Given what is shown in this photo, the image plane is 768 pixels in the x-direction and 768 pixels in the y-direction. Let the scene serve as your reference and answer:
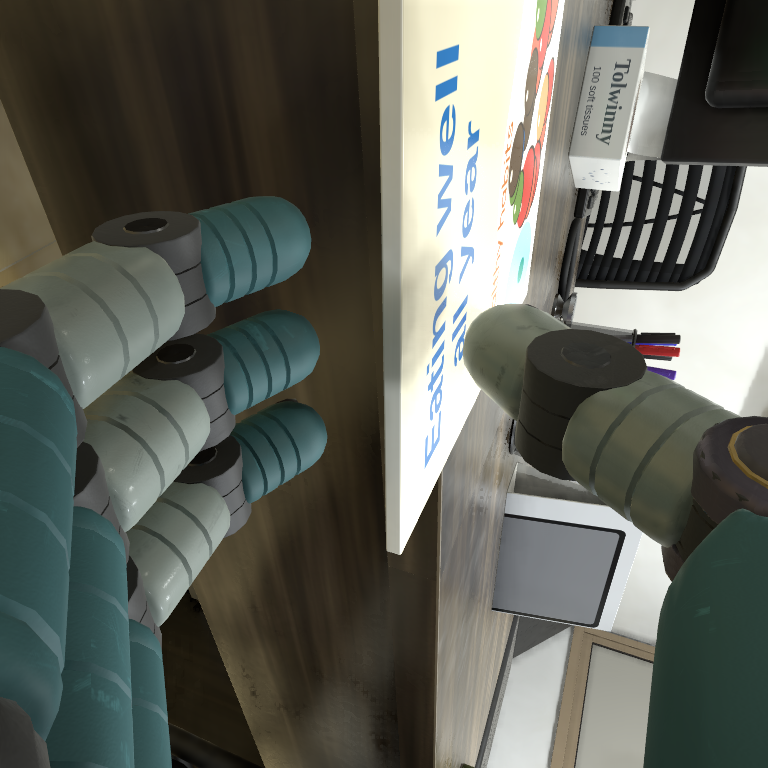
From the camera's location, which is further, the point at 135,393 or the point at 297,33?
the point at 297,33

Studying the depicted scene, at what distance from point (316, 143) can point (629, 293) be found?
2.042m

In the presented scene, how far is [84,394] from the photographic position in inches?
4.88

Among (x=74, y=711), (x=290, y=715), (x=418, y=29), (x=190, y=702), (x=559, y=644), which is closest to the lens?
(x=74, y=711)

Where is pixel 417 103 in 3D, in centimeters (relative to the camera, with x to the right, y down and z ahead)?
(0.9, -7.8, 17.0)

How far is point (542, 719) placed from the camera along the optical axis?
2.927 metres

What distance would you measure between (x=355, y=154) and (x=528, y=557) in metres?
0.584

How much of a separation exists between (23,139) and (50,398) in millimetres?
348

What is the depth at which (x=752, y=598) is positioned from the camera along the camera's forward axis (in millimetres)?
98

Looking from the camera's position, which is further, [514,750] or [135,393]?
[514,750]

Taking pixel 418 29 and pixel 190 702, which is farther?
pixel 190 702

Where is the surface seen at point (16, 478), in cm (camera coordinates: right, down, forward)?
(-4.8, 1.2, 8.1)

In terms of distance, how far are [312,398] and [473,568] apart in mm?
248

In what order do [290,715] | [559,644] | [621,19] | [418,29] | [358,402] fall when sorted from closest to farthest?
[418,29], [358,402], [621,19], [290,715], [559,644]

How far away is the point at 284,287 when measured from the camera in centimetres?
36.1

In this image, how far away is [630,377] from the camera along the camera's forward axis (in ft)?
0.509

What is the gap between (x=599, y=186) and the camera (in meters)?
0.691

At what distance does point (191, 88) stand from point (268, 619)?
51.1 centimetres

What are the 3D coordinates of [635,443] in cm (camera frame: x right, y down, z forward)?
(5.8, 1.4, 14.1)

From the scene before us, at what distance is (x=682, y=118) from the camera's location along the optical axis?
57.7cm

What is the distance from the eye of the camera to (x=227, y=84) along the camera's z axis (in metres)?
0.299

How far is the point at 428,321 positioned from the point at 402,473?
5.8cm

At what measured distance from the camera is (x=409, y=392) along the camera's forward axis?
221mm
